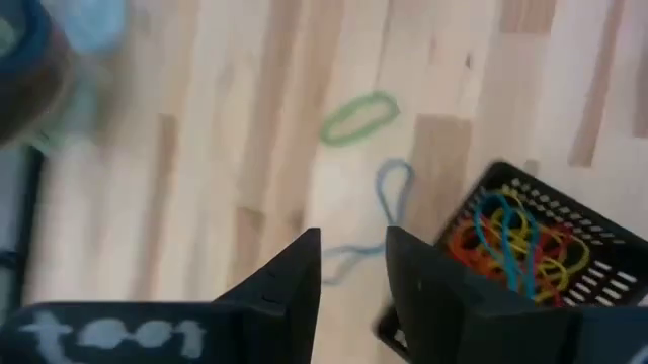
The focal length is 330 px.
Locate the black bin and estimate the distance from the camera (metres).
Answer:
(527, 243), 0.246 metres

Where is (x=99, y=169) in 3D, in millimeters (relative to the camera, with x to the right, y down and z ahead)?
(-295, -21, 424)

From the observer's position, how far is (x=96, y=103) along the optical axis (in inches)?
16.82

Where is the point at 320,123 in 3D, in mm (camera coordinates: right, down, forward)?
(-6, -60, 320)

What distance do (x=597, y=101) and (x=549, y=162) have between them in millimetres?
55

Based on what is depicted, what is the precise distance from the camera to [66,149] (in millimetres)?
447

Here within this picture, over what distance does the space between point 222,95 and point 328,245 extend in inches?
7.90

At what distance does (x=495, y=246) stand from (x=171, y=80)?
1.254ft

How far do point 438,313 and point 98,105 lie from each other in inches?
19.70

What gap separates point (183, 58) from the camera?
0.38 metres

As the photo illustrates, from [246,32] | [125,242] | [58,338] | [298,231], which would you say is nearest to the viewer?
[58,338]

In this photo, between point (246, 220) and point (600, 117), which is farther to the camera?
point (246, 220)

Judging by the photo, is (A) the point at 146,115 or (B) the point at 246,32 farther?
(A) the point at 146,115

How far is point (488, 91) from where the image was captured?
270 millimetres

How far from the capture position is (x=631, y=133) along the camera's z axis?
0.774 feet

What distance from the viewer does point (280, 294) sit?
0.06 meters

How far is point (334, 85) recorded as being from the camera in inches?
12.43

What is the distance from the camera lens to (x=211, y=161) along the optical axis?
14.29 inches
